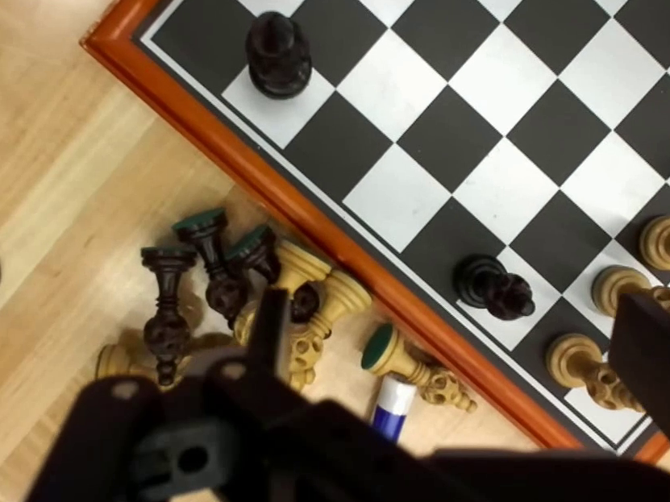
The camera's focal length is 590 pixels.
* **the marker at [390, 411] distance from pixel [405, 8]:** 8 inches
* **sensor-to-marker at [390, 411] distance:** 12 inches
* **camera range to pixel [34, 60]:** 12 inches
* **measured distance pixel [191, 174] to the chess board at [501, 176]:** 6 inches
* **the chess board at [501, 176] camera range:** 12 inches
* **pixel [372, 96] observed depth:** 11 inches
